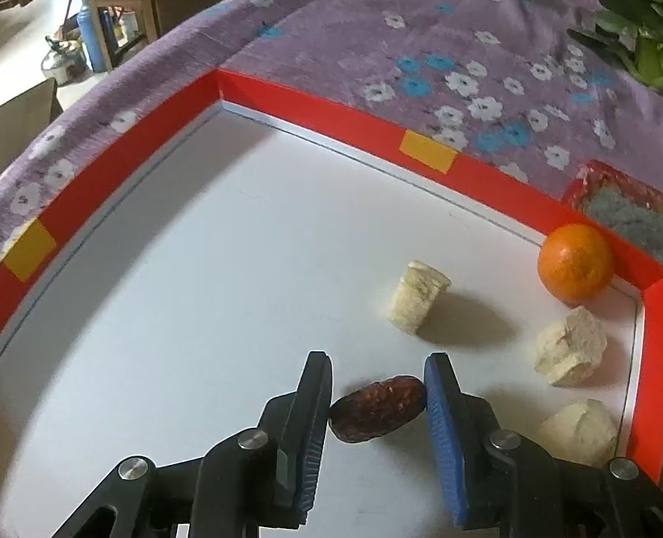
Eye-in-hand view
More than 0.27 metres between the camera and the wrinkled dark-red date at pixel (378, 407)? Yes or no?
No
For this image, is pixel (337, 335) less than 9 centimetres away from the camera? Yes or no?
No
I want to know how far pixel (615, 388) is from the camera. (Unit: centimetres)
13.7
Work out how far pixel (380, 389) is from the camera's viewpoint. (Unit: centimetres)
11.6
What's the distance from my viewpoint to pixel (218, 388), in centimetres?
13.4
